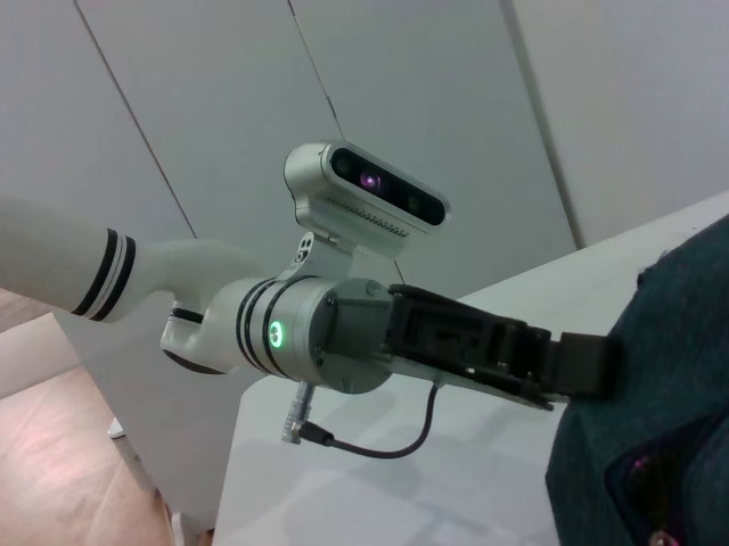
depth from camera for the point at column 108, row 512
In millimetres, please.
1894 mm
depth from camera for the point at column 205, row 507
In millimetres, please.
1430 mm
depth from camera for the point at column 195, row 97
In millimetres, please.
1076 mm
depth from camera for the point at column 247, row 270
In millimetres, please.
421 mm
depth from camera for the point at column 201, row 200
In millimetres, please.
1127 mm
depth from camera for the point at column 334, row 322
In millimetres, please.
313 mm
